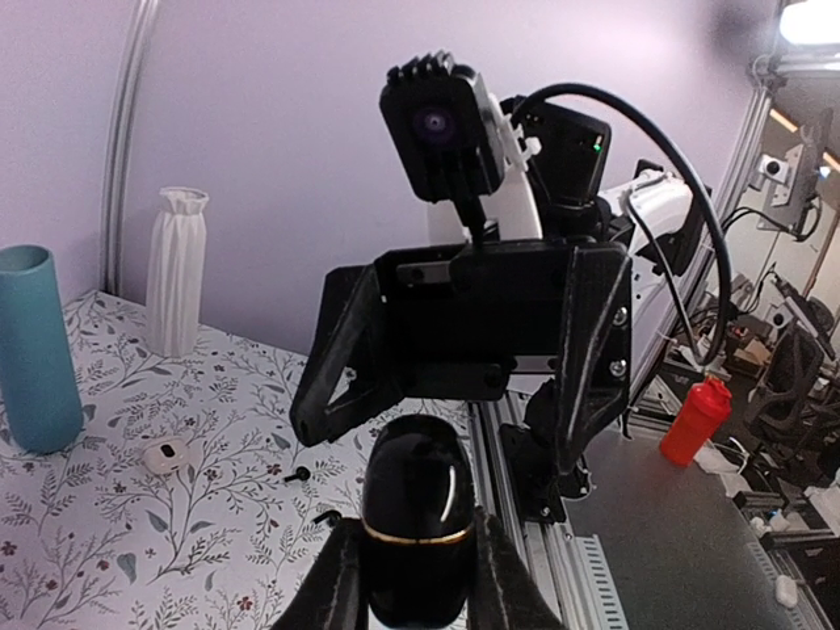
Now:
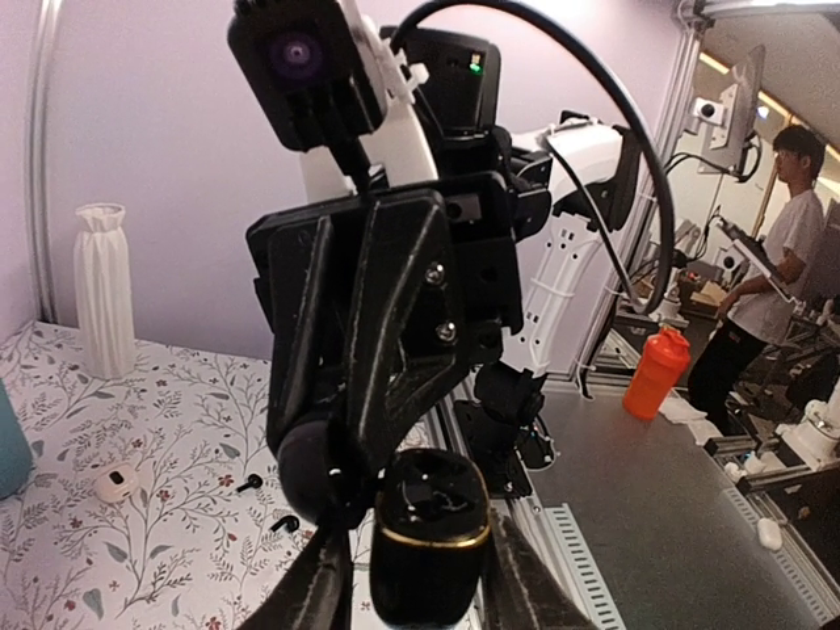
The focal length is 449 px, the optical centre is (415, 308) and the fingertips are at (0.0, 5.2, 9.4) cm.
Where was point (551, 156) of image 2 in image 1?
[632, 218]
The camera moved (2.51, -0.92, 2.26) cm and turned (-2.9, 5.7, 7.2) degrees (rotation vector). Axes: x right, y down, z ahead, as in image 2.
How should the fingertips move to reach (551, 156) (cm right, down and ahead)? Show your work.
In image 1: (632, 218)
Lens distortion: too large to triangulate
Depth ~ 28.8 cm
Right of the camera ~ 9.4 cm
Down from the camera ~ -10.5 cm
Offset = (right, down, depth) - fingertips = (9.4, -10.5, 28.8) - (0.0, 5.2, 9.4) = (9.4, -15.7, 19.4) cm
Would the fingertips close on that exact spot? no
